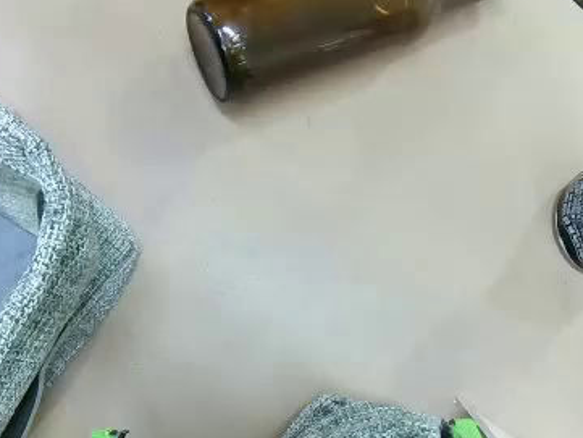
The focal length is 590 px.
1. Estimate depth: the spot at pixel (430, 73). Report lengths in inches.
Roughly 12.5 inches
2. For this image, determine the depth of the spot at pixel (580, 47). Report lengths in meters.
Roughly 0.346 meters
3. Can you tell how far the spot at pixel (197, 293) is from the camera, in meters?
Roughly 0.265 meters
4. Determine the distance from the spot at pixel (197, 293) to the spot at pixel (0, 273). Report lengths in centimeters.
Roughly 9.2 centimeters
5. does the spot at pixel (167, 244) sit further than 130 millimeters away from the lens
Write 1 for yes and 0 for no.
1
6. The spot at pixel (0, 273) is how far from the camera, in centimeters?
Roughly 24.2 centimeters
